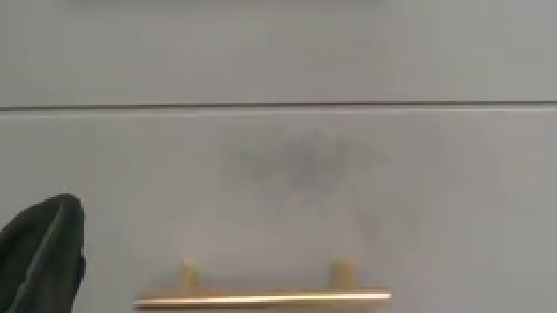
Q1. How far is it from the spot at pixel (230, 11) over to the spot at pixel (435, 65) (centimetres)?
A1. roughly 10.0 centimetres

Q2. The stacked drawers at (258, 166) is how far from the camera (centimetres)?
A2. roughly 37.2 centimetres

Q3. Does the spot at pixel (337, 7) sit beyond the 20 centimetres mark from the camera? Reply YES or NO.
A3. YES

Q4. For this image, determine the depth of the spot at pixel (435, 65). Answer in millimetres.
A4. roughly 335 millimetres

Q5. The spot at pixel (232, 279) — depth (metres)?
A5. roughly 0.426 metres

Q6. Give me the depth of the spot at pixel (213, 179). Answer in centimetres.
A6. roughly 37.8 centimetres

